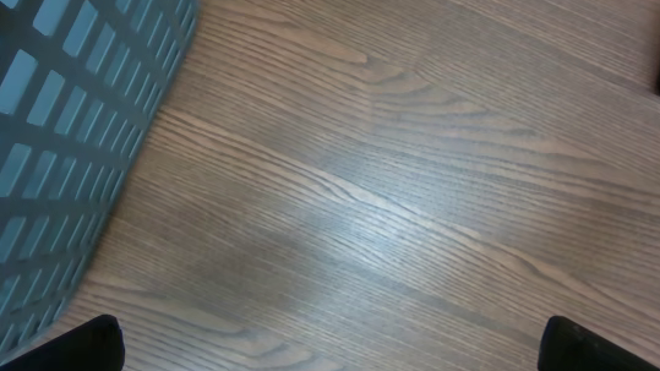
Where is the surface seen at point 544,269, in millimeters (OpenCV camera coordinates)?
(210, 83, 388)

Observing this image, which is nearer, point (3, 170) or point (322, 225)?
point (3, 170)

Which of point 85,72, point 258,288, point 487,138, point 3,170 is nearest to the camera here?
point 3,170

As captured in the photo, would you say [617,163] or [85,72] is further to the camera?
[617,163]

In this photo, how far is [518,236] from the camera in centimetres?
38.9

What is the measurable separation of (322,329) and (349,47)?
0.270m

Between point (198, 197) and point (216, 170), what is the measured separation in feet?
0.096

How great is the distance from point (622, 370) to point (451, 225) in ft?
1.057

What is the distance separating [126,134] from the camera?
0.306 m

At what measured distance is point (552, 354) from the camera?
8.3cm

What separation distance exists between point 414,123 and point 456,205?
0.292 ft

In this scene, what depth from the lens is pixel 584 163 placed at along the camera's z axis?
0.402 metres

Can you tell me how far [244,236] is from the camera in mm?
364

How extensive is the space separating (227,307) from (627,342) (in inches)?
15.53

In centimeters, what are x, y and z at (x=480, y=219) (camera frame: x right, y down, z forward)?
(14.6, 3.3, 38.6)

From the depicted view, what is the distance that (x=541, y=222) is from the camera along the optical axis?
0.392 m

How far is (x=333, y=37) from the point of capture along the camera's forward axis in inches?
15.26

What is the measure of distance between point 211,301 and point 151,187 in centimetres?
11.7

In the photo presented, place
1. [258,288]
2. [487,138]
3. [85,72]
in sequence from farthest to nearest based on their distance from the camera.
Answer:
[487,138] > [258,288] > [85,72]

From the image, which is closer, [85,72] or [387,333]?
[85,72]

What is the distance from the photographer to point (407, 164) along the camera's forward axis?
1.259 feet

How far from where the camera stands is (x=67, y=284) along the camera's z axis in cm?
31.5

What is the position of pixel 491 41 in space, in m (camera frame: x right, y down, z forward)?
(0.162, -0.145, 0.403)
